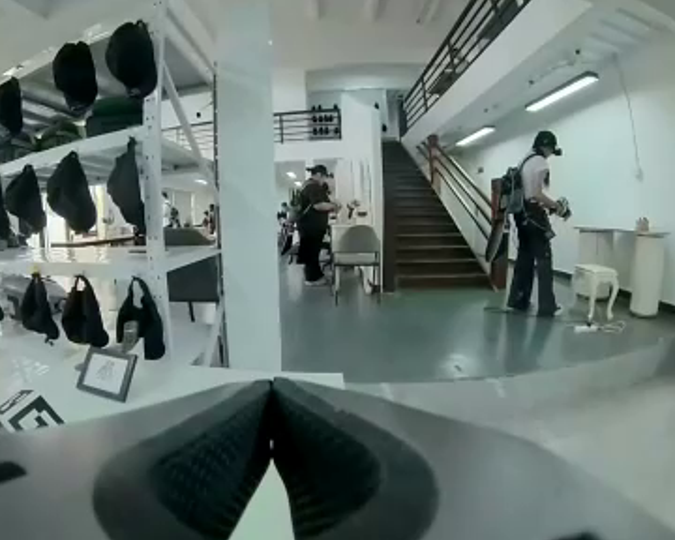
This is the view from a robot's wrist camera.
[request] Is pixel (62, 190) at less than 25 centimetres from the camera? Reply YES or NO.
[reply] NO
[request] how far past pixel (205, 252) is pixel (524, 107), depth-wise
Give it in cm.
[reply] Approximately 230.9 centimetres
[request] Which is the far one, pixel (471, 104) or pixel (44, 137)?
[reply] Pixel (471, 104)
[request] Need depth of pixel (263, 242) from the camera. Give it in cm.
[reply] Approximately 118.6 centimetres
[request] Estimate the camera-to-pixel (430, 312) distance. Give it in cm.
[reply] Approximately 259.1 centimetres
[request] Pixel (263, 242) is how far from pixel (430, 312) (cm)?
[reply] Approximately 188.7 centimetres
